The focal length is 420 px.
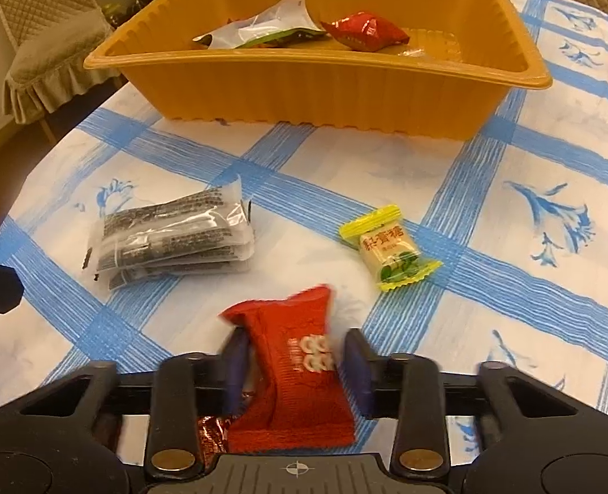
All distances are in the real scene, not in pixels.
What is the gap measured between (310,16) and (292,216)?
0.237 m

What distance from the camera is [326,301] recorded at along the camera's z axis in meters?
0.146

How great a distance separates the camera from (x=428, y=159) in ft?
0.777

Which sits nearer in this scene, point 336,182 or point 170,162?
point 336,182

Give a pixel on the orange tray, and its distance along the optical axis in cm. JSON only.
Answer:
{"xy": [314, 95], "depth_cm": 23.2}

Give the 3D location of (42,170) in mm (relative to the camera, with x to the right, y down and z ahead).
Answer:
(-193, -56, 266)

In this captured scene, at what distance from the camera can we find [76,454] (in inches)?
2.11

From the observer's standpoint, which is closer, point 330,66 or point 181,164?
point 330,66

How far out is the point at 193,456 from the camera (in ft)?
0.192

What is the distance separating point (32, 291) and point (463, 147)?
26.8 centimetres

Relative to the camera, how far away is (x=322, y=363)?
13.2 cm

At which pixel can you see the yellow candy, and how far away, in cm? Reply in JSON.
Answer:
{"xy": [388, 247], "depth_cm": 18.7}

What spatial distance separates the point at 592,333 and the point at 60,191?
32.1 centimetres

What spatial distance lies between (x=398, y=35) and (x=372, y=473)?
0.332 metres

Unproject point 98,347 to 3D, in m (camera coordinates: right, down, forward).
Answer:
(-0.098, 0.049, 0.180)

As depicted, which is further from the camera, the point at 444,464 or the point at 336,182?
the point at 336,182

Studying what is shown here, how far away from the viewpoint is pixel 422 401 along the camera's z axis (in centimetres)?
7.6

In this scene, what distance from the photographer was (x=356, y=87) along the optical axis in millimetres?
218

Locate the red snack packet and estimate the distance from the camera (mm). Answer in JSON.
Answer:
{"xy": [297, 366], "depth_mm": 130}

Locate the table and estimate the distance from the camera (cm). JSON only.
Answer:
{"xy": [580, 242], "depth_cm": 19.4}

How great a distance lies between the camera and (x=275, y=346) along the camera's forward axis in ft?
0.435
